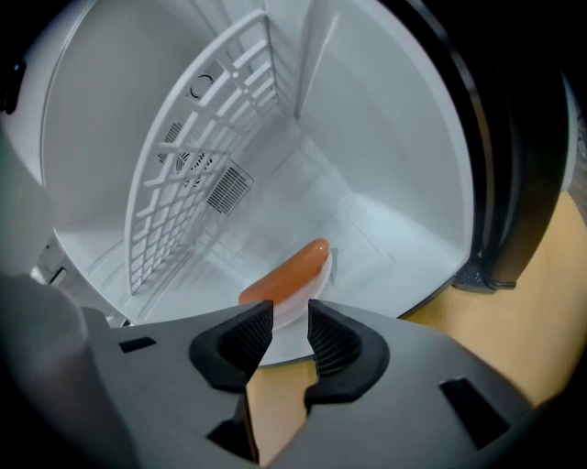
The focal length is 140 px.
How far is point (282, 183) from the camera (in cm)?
24.1
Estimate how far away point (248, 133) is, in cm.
19.1
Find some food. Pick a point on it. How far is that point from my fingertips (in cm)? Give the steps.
Where the fingertips would meet: at (284, 298), depth ≈ 10.7 cm
Food: at (286, 278), depth ≈ 17.4 cm
Forward = object depth - fingertip depth = 17.4 - 10.7 = 6.7 cm
Right of the fingertips ≈ -0.1 cm
Down from the fingertips ≈ 0.6 cm
Total distance = √(forward² + right² + down²) = √(6.7² + (-0.1)² + 0.6²) = 6.7 cm
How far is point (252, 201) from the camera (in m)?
0.256
